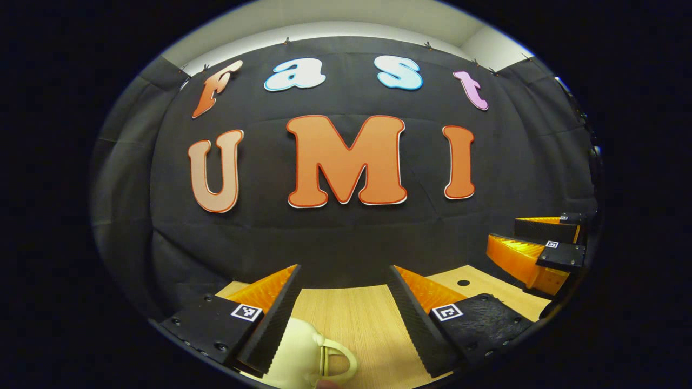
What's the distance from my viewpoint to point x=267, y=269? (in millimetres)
Around 466 millimetres
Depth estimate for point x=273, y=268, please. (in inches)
Around 18.4 inches
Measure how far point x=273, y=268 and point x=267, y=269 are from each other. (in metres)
Around 0.025 metres
